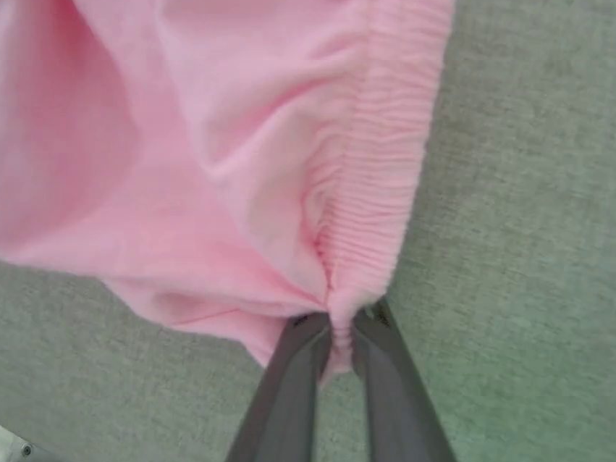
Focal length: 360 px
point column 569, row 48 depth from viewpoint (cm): 9.9
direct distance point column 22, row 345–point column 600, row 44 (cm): 20.7
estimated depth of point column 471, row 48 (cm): 10.4
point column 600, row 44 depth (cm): 9.7
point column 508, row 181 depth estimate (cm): 8.7
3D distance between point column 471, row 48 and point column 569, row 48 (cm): 2.9
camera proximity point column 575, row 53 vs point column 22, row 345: point column 575, row 53
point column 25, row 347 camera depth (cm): 12.3
